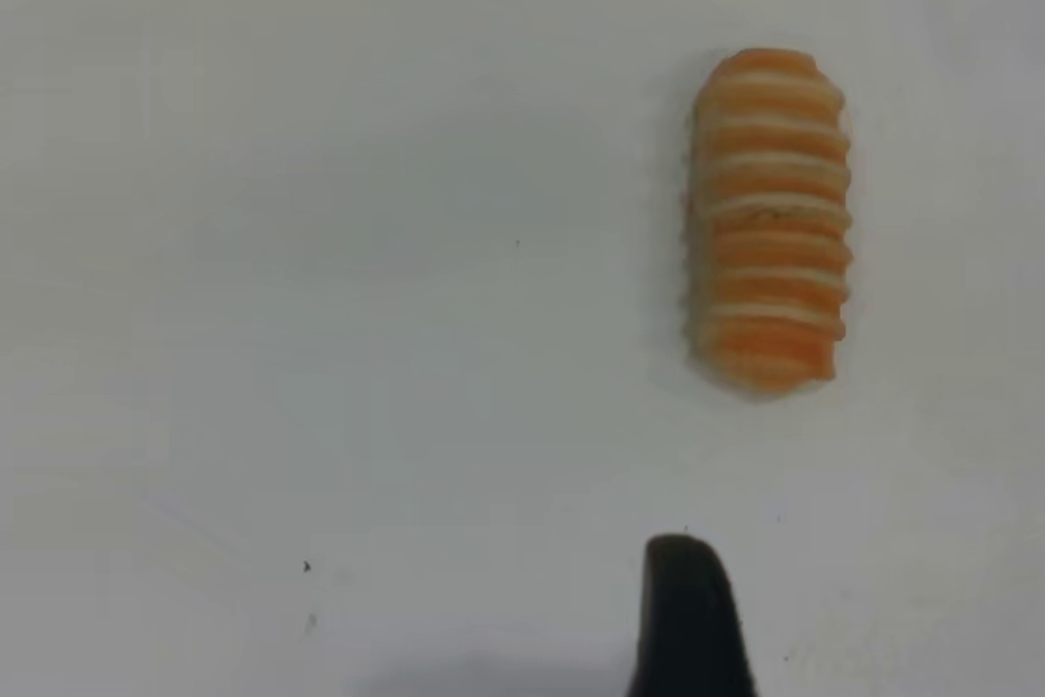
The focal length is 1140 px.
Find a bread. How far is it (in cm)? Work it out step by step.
Pixel: (770, 218)
Endpoints: (764, 48), (775, 391)
Apparent size = √((775 - 764)² + (391 - 48)²) = 343 px
True size ≈ 15.0 cm
Distance from the camera = focal length · true size / apparent size = 1140 · 15.0 / 343 = 49.9 cm
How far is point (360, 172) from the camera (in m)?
0.52
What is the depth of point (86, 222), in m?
0.51
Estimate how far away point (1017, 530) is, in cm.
45.9
